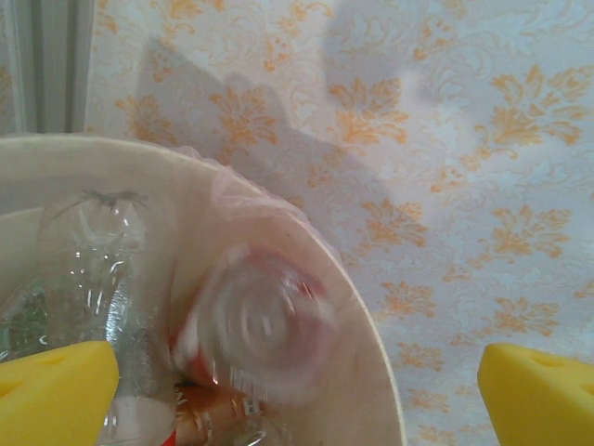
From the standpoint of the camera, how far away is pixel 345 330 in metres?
0.212

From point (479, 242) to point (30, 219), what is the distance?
300mm

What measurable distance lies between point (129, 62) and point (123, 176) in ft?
0.399

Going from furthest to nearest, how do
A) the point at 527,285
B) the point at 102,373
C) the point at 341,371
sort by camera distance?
the point at 527,285
the point at 341,371
the point at 102,373

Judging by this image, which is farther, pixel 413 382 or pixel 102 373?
pixel 413 382

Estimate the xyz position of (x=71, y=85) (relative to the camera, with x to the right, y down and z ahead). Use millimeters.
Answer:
(-178, -112, 293)

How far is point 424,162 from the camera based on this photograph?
25.0 cm

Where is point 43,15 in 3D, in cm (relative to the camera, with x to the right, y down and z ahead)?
(-16.6, -13.8, 24.1)

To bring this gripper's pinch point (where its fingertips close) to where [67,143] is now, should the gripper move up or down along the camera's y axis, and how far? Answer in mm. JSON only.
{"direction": "up", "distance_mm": 74}

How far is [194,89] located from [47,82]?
118mm

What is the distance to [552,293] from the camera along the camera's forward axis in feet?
0.931

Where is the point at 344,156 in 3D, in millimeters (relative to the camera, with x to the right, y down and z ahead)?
(38, -49, 268)

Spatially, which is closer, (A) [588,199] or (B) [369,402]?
(B) [369,402]

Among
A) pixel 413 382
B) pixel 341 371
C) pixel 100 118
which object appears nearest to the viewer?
pixel 341 371

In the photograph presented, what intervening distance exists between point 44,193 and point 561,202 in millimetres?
312

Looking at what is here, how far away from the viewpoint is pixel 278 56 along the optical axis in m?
0.235

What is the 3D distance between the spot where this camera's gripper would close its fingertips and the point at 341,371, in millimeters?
132

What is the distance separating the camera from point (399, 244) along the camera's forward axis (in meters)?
0.304

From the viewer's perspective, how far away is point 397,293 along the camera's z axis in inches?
13.46

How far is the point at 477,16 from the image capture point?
0.613 feet

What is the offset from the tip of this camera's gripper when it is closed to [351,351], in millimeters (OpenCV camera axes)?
(32, 38, 115)

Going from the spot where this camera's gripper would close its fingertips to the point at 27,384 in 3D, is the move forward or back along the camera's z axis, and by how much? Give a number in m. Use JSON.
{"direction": "back", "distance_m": 0.025}

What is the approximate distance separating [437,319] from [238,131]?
251 millimetres

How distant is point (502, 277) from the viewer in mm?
290

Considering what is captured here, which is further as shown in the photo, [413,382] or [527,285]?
[413,382]

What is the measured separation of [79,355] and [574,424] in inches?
3.91

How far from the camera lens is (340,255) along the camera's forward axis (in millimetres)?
335
